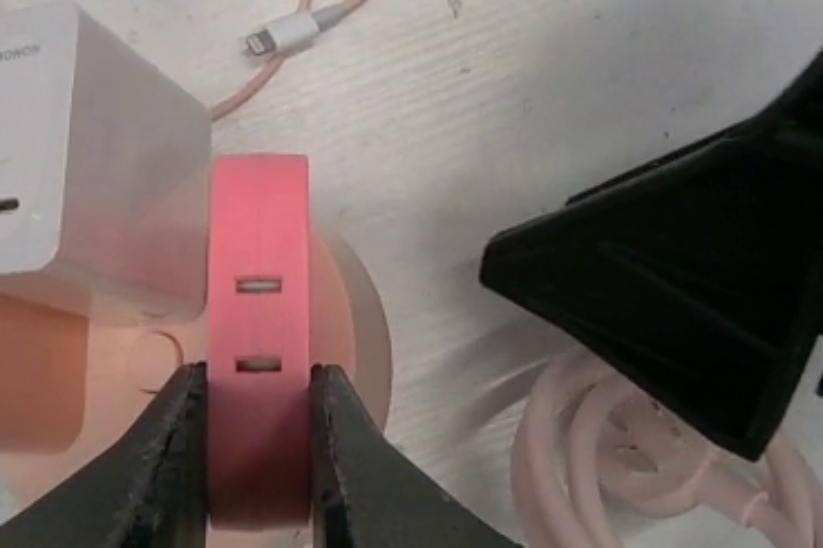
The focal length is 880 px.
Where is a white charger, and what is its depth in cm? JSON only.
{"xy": [103, 253], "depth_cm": 15.6}
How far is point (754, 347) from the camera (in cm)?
17.7
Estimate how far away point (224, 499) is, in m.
0.134
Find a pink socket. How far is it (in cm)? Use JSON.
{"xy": [258, 303], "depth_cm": 13.7}
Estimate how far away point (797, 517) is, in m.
0.241
